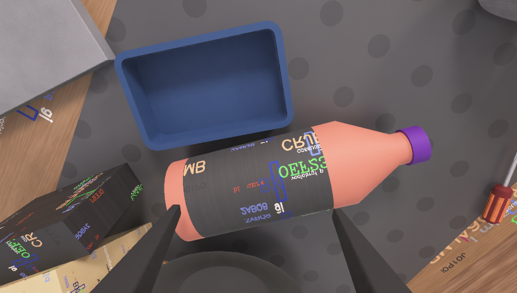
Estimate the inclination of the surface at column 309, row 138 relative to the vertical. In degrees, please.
19
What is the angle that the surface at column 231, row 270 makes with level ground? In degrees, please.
2
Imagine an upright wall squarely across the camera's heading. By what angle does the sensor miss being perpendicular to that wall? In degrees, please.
22
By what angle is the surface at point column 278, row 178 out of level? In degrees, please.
29
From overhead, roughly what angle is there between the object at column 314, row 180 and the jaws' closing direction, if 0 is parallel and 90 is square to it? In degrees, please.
16
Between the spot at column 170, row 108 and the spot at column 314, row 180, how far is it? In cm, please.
13.9
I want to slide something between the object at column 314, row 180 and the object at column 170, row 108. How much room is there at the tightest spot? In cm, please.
0.6
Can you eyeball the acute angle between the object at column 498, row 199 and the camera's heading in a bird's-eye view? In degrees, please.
2
